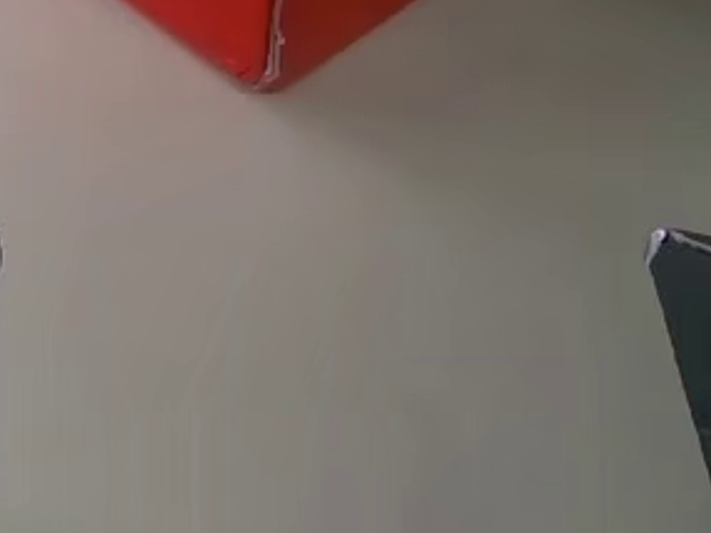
Q1. 10 centimetres — is the spot at pixel (x=338, y=157) closer than that to the camera? Yes or no?
A1. no

Q2. Estimate the camera's range to the spot at pixel (x=209, y=58). Round it.
A2. 21 centimetres

Q3. Between the spot at pixel (x=177, y=112) and the spot at pixel (x=697, y=301), which is nearer the lens?
A3. the spot at pixel (x=697, y=301)

Q4. Based on this photo, what's the distance between the spot at pixel (x=291, y=112) and the spot at pixel (x=162, y=21)? Round it.
A4. 4 centimetres

Q5. Distance from camera to the spot at pixel (x=291, y=112): does it exceed 10 centimetres? Yes or no?
A5. yes

Q6. How far does the spot at pixel (x=162, y=21) lie from the point of view of this shot? Round it.
A6. 21 centimetres

Q7. Between the spot at pixel (x=80, y=88) and the spot at pixel (x=697, y=301), how far is it? Round it.
A7. 14 centimetres

Q8. Please report the distance between the lens and the spot at pixel (x=80, y=88). Round it.
A8. 20 centimetres

